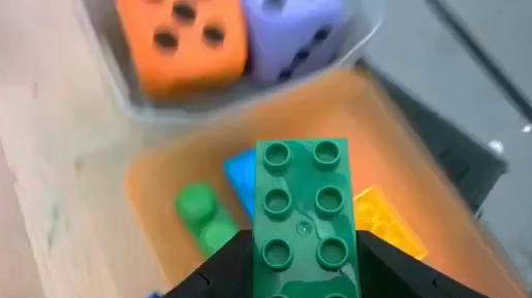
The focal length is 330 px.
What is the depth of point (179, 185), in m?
0.244
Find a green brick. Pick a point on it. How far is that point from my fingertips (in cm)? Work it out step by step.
Where the fingertips would meet: at (306, 244), depth ~ 10.9 cm
Green brick: at (306, 288), depth ~ 9.2 cm
Ahead = object depth - fingertip depth = 9.2 - 10.9 = -1.7 cm
Right of the fingertips ~ -0.2 cm
Down from the fingertips ~ 0.9 cm
Straight-line distance = sqrt(ahead**2 + right**2 + down**2) = sqrt((-1.7)**2 + (-0.2)**2 + 0.9**2) = 1.9 cm
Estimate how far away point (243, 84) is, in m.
0.268
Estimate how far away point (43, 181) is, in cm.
26.7
